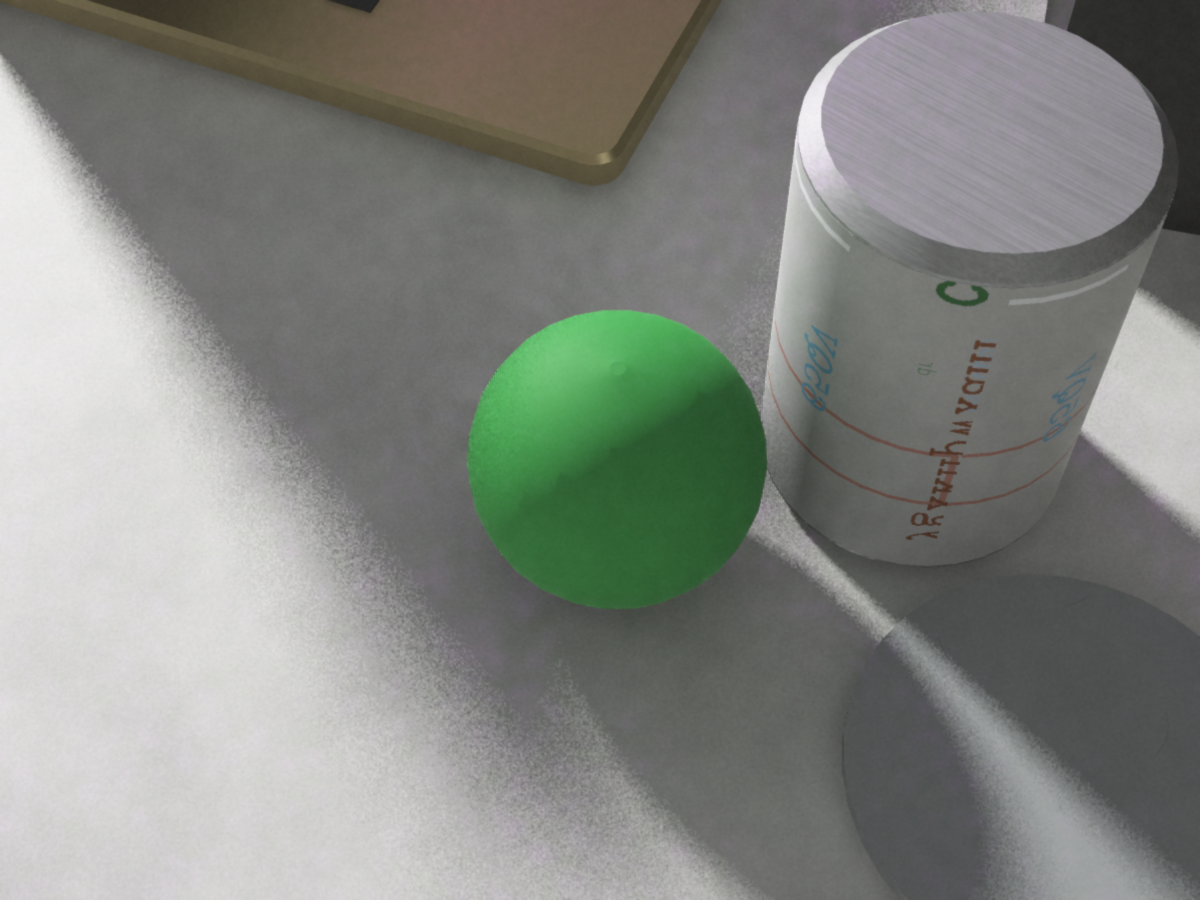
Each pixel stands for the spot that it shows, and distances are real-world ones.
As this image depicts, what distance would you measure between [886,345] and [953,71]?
0.186 ft

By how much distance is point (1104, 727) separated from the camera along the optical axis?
14.50 inches

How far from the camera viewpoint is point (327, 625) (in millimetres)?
388

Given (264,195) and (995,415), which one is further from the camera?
(264,195)

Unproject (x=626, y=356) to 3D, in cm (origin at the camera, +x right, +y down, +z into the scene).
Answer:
(0.6, -1.9, 34.9)

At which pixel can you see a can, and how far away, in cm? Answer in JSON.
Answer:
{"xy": [955, 279], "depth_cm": 30.9}

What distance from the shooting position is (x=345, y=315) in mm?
441

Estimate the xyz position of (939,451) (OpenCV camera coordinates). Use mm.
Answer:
(72, 0, 353)

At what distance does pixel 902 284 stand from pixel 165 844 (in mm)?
194

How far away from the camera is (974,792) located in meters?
0.36

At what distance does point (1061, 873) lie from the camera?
13.76 inches

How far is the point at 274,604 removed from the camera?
392 millimetres

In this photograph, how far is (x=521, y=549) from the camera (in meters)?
0.36

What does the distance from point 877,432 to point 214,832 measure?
166 mm

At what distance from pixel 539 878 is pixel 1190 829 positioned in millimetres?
138

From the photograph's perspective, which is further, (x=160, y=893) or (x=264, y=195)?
(x=264, y=195)

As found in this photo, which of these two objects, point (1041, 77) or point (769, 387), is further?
point (769, 387)

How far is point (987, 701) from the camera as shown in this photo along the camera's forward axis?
1.221 feet
